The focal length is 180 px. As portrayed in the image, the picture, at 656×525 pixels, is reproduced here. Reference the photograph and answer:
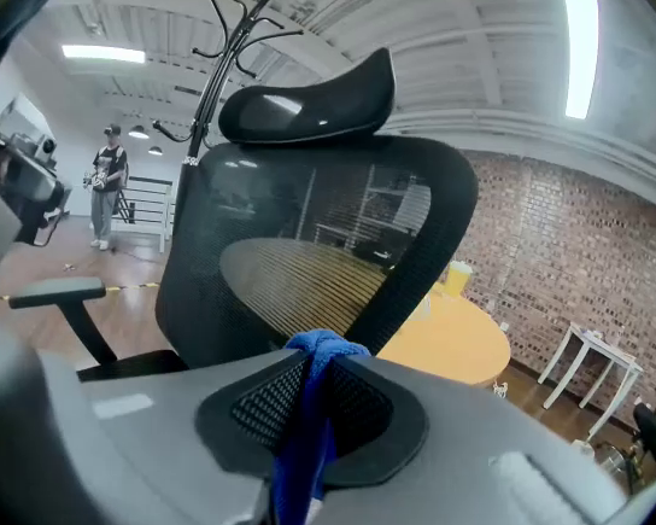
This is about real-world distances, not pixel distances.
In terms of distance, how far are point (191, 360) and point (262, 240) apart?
0.992ft

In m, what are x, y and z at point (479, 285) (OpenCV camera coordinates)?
(1.874, 0.289, 1.905)

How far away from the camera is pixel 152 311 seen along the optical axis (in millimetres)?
1006

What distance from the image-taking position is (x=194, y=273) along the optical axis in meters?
0.299

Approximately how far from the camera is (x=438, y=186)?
15.6 centimetres

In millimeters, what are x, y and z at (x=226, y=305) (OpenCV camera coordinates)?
(-165, 72, 267)

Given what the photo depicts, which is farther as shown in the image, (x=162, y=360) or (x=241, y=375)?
(x=162, y=360)

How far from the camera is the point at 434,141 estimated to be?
0.159m

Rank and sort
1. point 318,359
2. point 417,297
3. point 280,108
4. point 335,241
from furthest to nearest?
point 280,108
point 335,241
point 417,297
point 318,359

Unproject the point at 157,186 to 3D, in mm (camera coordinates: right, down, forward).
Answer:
(-3100, -1388, 2390)

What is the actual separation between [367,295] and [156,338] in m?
1.375

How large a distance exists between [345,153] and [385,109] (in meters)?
0.071

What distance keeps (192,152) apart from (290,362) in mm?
622

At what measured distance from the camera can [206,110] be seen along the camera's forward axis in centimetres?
37.4

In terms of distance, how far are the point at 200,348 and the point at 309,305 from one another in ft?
0.816

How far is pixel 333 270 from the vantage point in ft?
0.678

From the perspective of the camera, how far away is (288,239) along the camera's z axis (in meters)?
0.240

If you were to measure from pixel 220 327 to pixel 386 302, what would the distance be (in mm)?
261

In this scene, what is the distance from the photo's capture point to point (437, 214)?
15.6cm

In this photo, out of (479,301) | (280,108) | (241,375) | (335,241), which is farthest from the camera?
(479,301)

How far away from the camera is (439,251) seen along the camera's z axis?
154mm

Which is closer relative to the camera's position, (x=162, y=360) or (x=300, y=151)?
(x=300, y=151)
